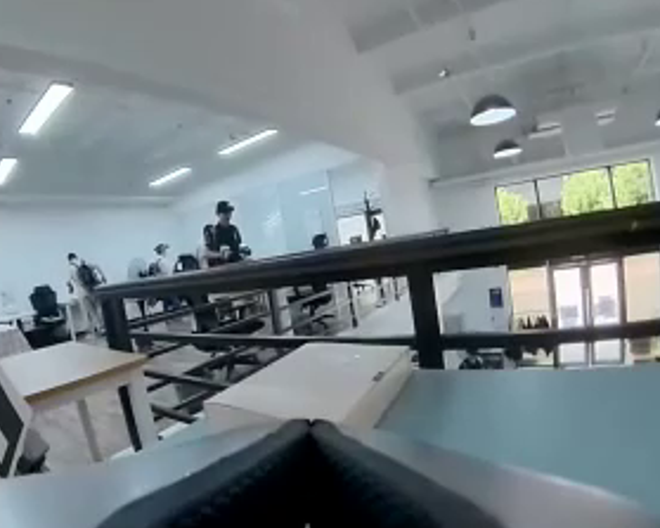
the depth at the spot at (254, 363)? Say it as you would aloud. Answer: three hundred eight centimetres
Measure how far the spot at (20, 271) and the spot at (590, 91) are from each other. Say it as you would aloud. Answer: one thousand thirty centimetres
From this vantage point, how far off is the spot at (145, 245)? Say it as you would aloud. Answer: six hundred thirty-seven centimetres
